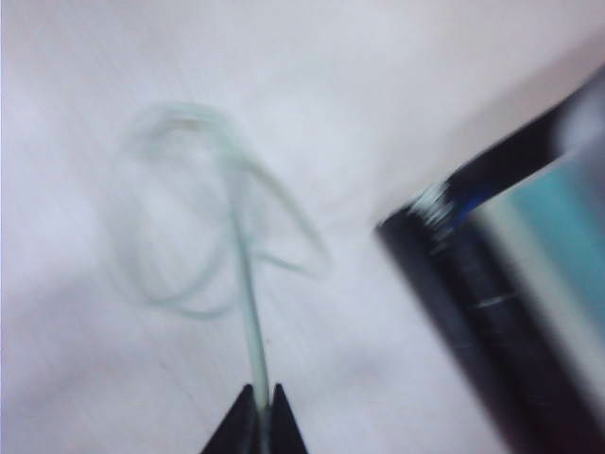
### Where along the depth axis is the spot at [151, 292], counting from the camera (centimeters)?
Close to 25.5 centimeters.

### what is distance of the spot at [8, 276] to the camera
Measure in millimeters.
Close to 261 millimeters.

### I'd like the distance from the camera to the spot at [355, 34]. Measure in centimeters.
25.8 centimeters from the camera.

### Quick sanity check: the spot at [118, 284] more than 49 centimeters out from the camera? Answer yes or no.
No

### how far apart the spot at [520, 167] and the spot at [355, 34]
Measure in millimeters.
They're about 128 millimeters apart.

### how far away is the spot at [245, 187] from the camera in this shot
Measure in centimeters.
I'd say 25.6 centimeters.

